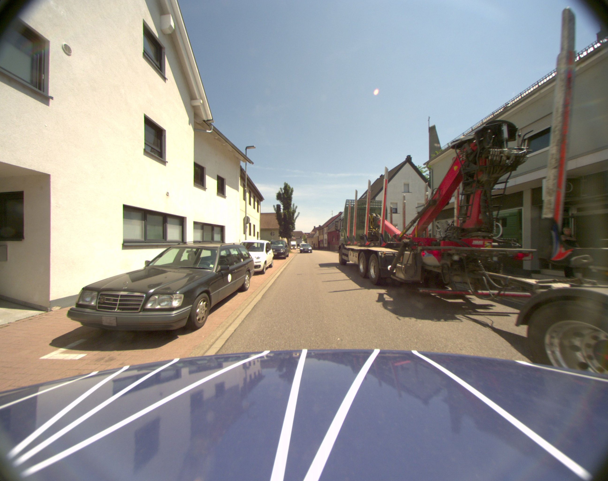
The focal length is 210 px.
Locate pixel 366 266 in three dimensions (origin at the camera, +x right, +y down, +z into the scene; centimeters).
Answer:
(231, 88, 806)

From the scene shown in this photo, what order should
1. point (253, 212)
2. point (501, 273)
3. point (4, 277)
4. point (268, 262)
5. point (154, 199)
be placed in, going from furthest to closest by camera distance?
point (253, 212)
point (268, 262)
point (154, 199)
point (4, 277)
point (501, 273)

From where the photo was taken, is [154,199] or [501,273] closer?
[501,273]

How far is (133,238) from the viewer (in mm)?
6329

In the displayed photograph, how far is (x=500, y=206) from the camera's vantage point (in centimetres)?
406

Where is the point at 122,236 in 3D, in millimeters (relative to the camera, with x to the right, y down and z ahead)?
(-5117, -190, 5965)

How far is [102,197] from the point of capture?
205 inches

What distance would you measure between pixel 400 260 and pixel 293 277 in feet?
17.0

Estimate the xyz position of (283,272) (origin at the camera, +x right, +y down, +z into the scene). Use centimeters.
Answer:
(-117, 157, 1133)

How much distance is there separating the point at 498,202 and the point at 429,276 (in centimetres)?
199

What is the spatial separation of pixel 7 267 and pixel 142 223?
2.77 m

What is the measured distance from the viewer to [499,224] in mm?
4208

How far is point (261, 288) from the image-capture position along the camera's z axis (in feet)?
24.4

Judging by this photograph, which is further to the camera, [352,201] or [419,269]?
[352,201]

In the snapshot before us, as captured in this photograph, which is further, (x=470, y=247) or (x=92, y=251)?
(x=92, y=251)

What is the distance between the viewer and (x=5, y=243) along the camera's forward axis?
442cm

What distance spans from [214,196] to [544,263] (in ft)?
41.9

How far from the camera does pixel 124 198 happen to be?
230 inches

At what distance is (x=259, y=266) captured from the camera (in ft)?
30.3

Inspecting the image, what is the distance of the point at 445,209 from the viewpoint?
223 inches

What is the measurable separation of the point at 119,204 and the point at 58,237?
5.36 feet

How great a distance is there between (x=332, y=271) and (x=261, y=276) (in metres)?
3.78

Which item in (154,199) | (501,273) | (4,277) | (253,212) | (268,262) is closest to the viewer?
(501,273)
